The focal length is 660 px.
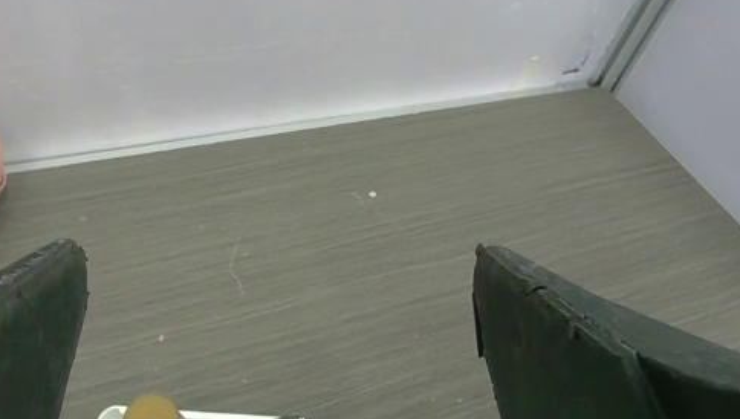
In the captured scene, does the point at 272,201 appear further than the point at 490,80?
No

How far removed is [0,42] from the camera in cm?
52.3

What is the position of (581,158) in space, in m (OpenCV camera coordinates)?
(0.242, -0.060, 0.798)

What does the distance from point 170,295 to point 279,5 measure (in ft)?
0.955

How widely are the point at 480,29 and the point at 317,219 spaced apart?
0.304 meters

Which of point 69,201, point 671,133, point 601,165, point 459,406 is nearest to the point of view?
point 459,406

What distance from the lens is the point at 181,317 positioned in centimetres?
54.2

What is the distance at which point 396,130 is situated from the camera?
76.0cm

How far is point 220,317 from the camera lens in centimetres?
55.2

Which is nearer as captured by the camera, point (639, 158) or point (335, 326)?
point (335, 326)

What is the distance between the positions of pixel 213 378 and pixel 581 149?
516 mm

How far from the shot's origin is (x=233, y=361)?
0.528 metres

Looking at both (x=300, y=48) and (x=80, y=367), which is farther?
(x=300, y=48)

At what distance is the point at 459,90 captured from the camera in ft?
2.701

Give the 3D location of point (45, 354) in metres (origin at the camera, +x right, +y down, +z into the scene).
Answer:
(-0.061, 0.027, 0.118)

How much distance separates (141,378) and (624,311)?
1.521 ft

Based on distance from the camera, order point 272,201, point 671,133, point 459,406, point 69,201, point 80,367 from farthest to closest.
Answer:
point 671,133
point 272,201
point 69,201
point 459,406
point 80,367

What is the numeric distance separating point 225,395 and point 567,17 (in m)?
0.598

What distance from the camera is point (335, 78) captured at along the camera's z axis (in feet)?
2.379

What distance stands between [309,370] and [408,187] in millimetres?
241

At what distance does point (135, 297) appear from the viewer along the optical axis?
543mm

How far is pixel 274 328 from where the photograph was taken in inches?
21.92

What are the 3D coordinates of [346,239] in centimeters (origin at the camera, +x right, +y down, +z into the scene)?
(-2.5, 2.8, 63.8)
